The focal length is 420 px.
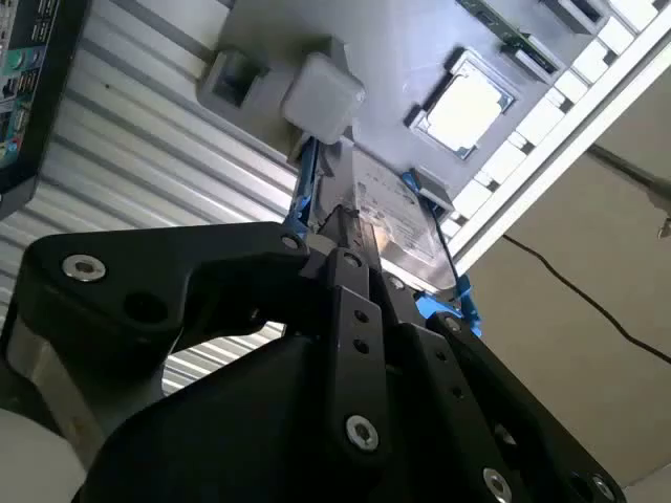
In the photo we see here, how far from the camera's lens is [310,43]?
286 mm

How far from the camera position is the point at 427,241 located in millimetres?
259

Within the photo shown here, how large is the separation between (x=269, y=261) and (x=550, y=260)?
154.8 cm

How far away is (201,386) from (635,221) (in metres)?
1.652

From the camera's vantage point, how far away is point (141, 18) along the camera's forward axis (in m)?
0.284

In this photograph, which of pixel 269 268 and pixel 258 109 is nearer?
pixel 269 268

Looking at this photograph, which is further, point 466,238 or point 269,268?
point 466,238

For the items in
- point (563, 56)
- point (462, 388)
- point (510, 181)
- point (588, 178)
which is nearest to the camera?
point (462, 388)

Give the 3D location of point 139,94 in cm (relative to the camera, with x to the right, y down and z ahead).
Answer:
(-14.6, -11.7, 31.1)

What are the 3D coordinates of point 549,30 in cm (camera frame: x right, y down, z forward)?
(14.4, -14.6, 27.5)

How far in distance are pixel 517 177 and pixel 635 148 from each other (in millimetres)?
1113

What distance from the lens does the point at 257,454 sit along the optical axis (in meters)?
0.062

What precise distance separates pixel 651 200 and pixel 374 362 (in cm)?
57.3

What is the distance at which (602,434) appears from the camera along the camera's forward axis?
2.032 metres

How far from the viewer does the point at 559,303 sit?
1561 millimetres

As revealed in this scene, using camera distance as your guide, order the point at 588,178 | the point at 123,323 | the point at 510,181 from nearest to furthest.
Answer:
the point at 123,323, the point at 510,181, the point at 588,178

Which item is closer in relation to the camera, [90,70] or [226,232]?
[226,232]

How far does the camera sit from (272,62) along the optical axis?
0.965 feet

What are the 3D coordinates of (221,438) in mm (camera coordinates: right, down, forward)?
(-17, 28, 62)

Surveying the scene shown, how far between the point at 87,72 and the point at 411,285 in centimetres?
28.1

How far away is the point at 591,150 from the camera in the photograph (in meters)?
0.628

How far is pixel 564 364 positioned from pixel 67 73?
1968 mm

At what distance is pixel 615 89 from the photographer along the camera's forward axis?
0.312 m
